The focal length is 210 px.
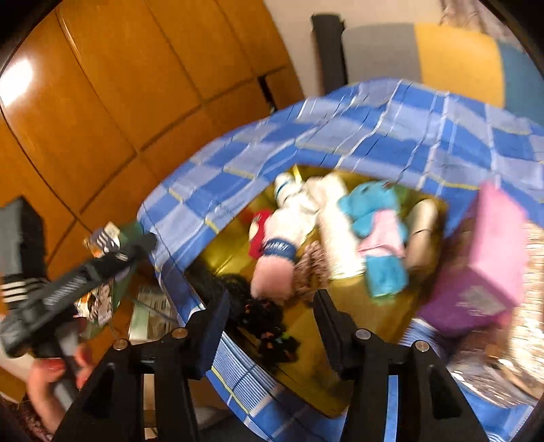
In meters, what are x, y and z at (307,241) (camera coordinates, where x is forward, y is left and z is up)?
(0.302, -0.054, -0.005)

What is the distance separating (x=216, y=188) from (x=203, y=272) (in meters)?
0.303

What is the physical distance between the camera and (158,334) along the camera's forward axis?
65.0 centimetres

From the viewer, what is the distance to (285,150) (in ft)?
1.627

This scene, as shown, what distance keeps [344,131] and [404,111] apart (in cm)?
20.3

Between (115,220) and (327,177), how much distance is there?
2.839 feet

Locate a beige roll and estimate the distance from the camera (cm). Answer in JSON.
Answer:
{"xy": [421, 231], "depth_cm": 19.6}

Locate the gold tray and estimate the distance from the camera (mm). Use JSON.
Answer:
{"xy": [305, 360], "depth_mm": 199}

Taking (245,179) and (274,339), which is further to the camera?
(245,179)

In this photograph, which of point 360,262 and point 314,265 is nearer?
point 360,262

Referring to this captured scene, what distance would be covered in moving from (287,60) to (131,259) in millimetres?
1534

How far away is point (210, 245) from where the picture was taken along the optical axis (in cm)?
31.0

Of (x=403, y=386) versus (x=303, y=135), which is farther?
(x=303, y=135)

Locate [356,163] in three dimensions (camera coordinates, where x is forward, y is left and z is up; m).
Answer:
(0.378, -0.174, 0.151)

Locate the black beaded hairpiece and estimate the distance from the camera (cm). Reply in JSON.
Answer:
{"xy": [261, 323], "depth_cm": 22.0}

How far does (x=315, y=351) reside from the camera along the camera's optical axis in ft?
0.665

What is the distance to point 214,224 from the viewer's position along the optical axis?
41.2 centimetres

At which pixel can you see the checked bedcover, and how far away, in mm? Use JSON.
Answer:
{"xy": [374, 119], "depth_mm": 458}

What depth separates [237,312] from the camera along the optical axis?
24.0cm

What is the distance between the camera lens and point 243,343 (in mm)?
238

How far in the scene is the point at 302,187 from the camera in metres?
0.323

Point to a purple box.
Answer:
[482, 268]
